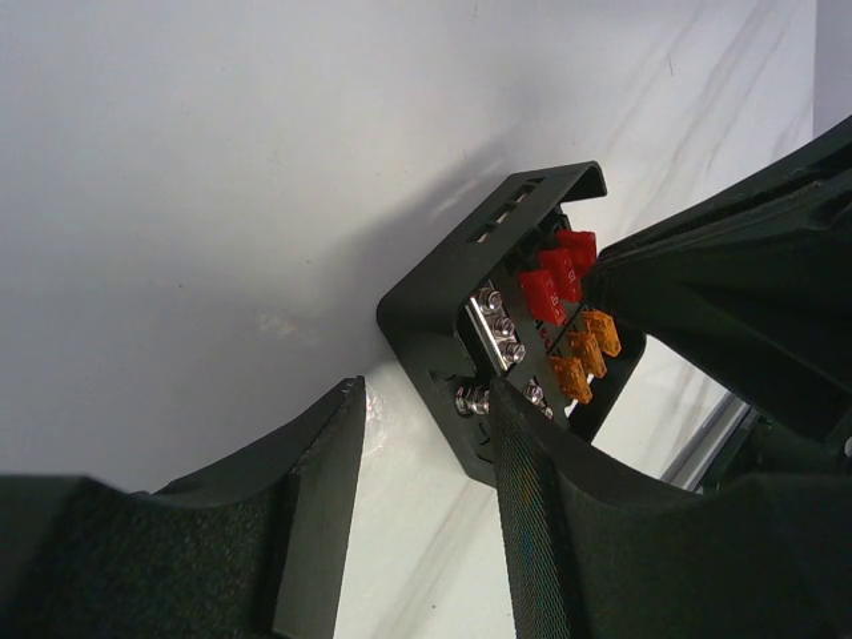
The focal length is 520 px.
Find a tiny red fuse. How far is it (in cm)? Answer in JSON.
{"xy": [581, 242], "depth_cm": 16.9}
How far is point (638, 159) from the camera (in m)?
0.265
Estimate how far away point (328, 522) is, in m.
0.102
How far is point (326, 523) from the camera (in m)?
0.101
